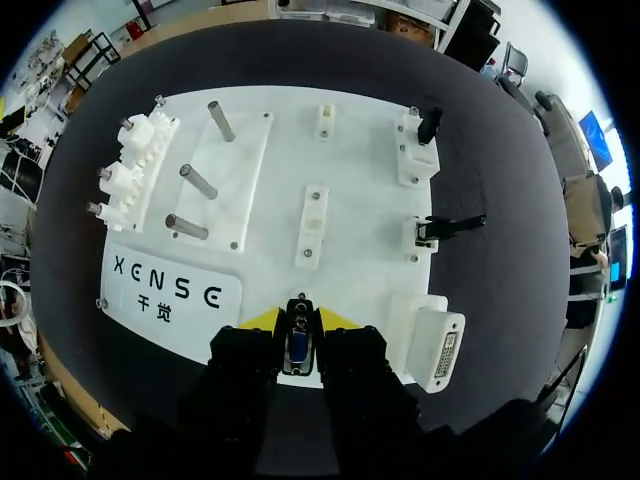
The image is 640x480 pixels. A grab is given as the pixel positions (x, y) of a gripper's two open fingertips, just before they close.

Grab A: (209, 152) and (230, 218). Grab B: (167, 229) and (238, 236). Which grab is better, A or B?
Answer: A

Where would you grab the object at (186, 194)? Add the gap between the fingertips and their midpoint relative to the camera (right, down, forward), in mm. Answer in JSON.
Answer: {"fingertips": [[180, 131], [271, 158]], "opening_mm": 90, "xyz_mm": [-66, -68, 137]}

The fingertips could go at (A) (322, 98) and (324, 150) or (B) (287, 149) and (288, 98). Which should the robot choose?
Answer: A

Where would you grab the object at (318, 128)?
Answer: [[304, 120], [347, 126]]

